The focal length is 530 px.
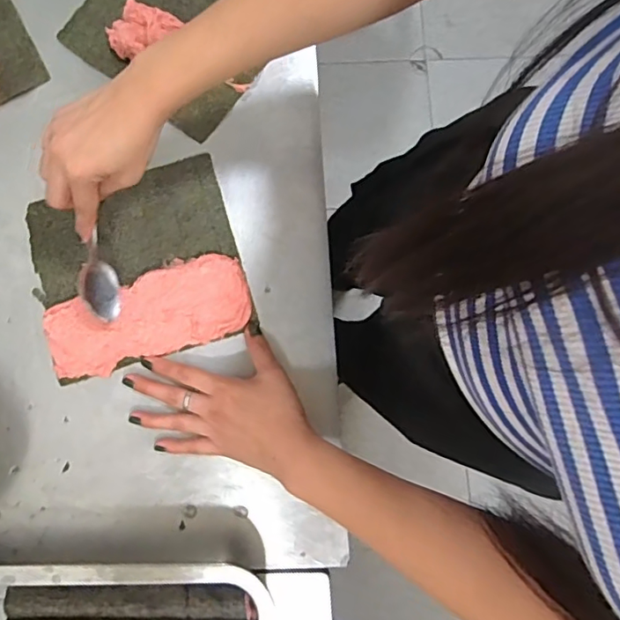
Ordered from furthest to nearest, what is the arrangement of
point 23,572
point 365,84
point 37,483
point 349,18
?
point 365,84 > point 37,483 > point 23,572 > point 349,18

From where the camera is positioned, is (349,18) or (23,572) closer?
(349,18)

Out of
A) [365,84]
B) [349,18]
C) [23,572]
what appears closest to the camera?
[349,18]

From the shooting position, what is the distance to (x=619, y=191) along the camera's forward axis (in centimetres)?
16.6

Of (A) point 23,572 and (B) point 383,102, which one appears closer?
(A) point 23,572

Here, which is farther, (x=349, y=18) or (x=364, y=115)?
(x=364, y=115)

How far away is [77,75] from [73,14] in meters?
0.070

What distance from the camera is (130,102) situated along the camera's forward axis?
32.9 centimetres

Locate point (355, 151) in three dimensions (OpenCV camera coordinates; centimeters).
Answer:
(10.7, -41.5, 136.0)

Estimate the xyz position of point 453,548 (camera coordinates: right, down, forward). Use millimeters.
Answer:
(87, 150, 386)

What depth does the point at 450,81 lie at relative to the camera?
1428 millimetres

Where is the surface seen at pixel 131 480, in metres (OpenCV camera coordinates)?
(-0.164, 0.152, 0.478)

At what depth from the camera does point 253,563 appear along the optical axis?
49.9 cm

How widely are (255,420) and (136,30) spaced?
382mm

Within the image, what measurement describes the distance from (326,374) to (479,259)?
1.033ft

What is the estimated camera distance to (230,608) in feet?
1.514

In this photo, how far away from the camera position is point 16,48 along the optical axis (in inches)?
18.67

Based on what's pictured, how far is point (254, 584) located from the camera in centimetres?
45.2

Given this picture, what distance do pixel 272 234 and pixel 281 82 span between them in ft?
0.523

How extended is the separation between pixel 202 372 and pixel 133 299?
0.094 metres

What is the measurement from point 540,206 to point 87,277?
368 millimetres

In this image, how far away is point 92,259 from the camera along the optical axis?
43.5 centimetres

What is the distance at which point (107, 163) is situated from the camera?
1.135 ft
